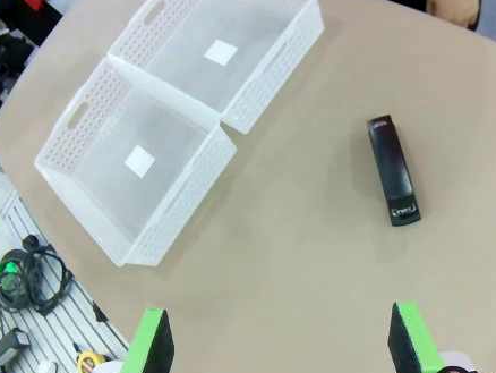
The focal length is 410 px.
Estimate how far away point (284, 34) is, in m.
0.479
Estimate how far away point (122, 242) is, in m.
0.531
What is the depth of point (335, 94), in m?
0.512
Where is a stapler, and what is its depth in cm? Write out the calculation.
Pixel: (393, 171)
Endpoints: (379, 116), (407, 224)
Span in pixels = √((407 - 379)² + (224 - 116)²) = 112 px
Real span ≈ 12.1 cm
Distance from the camera = focal length × real span / span in pixels = 410 × 12.1 / 112 = 44.3 cm
